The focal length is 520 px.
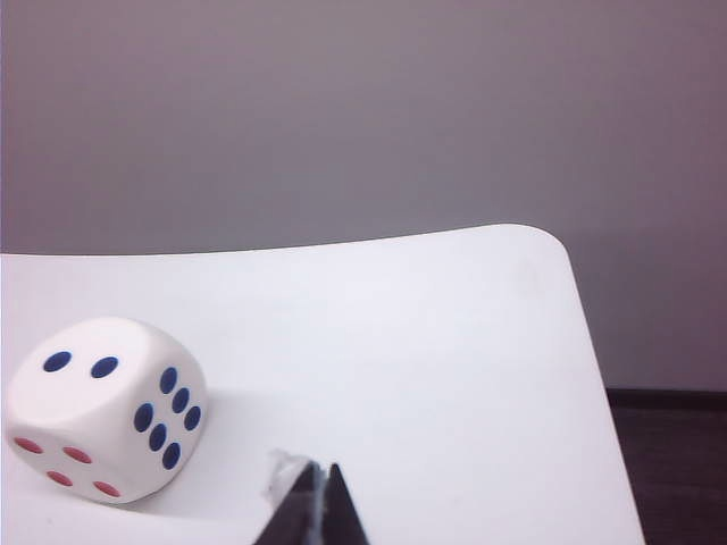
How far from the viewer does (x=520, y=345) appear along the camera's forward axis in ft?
1.214

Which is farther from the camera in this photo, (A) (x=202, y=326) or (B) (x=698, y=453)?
(B) (x=698, y=453)

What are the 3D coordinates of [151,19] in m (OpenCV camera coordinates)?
(-0.293, -0.337, 0.696)

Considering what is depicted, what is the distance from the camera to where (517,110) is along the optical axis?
2.364 ft

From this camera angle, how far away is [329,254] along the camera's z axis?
49.0cm

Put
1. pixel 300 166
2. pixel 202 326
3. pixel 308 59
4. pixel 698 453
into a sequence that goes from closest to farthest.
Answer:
pixel 202 326, pixel 308 59, pixel 300 166, pixel 698 453

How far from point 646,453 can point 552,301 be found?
3.209 ft

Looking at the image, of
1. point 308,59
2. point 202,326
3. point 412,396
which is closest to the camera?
point 412,396

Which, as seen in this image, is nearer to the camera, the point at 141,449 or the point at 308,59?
the point at 141,449

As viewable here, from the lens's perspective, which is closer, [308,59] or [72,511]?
[72,511]

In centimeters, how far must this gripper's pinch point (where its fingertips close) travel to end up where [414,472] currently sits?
22.6

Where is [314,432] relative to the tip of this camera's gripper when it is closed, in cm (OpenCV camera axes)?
(-2.7, 6.8, 24.0)

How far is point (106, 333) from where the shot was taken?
1.020 ft

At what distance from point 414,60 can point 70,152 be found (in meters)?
0.579

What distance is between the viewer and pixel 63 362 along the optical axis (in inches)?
11.66

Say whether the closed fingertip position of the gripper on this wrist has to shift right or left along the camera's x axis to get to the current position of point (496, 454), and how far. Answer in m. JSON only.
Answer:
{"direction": "right", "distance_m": 0.084}

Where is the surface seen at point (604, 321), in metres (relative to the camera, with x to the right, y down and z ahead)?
(0.447, 0.097, 0.988)

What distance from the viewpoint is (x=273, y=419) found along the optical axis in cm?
34.9

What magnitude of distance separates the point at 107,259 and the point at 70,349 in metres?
0.255

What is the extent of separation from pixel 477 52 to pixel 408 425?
1.734 feet

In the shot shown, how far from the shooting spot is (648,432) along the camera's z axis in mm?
1200

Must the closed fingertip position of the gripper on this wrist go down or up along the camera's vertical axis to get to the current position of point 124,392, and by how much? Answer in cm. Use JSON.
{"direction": "down", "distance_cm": 2.8}

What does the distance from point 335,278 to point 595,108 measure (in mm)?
477

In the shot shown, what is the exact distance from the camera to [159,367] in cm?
29.8

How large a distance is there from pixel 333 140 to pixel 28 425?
597mm

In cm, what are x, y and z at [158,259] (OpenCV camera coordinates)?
(-21.2, -1.2, 52.0)

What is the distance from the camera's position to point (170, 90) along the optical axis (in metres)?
0.760
